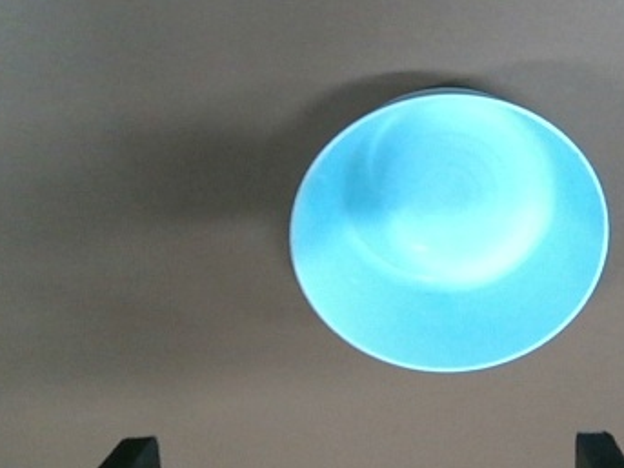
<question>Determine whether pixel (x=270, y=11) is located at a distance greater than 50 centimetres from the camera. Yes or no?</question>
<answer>No</answer>
